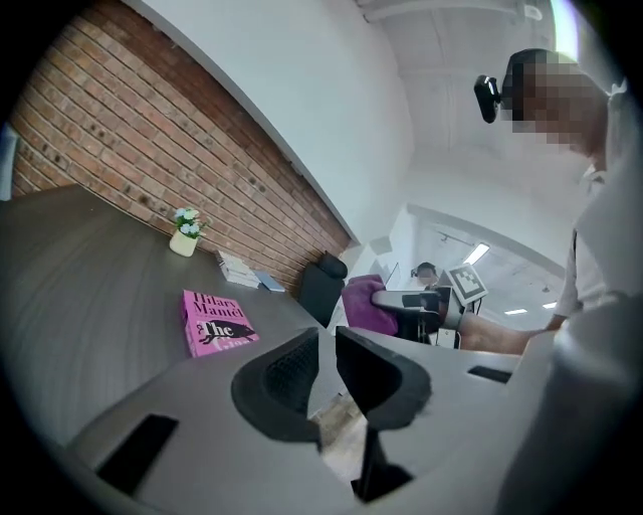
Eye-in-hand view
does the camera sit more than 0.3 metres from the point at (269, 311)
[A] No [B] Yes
B
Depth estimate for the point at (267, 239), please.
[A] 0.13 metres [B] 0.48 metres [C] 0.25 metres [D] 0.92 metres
D
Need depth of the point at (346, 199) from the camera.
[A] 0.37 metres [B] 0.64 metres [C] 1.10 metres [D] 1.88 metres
C
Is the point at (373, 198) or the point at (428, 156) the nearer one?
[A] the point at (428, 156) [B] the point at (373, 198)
B
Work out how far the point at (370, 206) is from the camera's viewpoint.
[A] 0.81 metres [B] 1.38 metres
B
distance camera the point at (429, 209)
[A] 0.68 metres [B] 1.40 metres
B
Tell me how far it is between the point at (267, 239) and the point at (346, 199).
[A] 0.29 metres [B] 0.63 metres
B
